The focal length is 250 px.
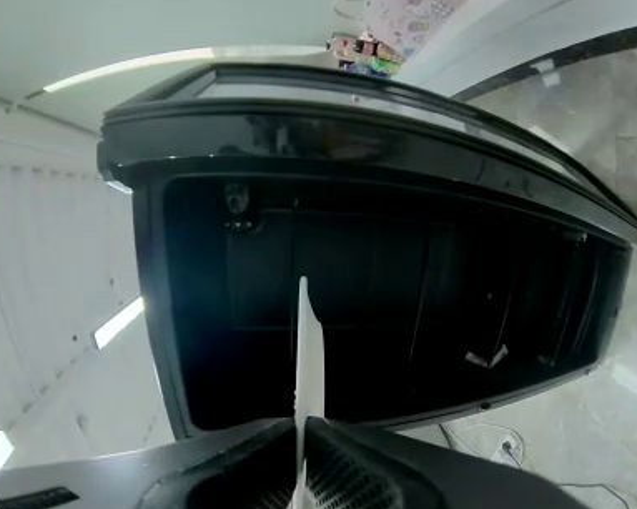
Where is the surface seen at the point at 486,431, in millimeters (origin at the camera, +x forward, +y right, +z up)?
(954, 877, -860)

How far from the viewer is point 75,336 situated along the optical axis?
6.787 ft

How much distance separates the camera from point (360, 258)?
64.3 centimetres

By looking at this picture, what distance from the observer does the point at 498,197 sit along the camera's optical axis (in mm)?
313

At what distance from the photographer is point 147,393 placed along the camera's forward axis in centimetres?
351.9

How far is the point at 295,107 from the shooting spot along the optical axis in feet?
0.745

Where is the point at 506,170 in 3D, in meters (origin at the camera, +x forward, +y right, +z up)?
(0.283, 0.240, 0.114)

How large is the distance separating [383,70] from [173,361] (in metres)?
1.464

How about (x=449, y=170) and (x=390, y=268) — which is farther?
(x=390, y=268)

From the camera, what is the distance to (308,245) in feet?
2.010

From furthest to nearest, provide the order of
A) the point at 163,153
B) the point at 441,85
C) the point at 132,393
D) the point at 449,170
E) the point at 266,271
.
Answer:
the point at 132,393 > the point at 441,85 > the point at 266,271 > the point at 449,170 > the point at 163,153

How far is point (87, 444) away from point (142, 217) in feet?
11.993

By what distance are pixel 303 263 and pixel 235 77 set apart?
1.447 feet

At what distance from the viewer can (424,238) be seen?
2.219ft

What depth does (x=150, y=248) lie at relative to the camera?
0.255 m

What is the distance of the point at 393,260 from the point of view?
665 millimetres

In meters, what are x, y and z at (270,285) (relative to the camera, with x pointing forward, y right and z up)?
(0.608, -0.119, -0.075)

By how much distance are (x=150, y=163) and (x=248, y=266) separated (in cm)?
39.4

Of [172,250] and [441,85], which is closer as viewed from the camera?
[172,250]

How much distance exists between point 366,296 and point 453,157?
0.451m

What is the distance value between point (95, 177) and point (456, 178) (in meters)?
3.980

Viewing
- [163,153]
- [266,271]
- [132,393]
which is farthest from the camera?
[132,393]
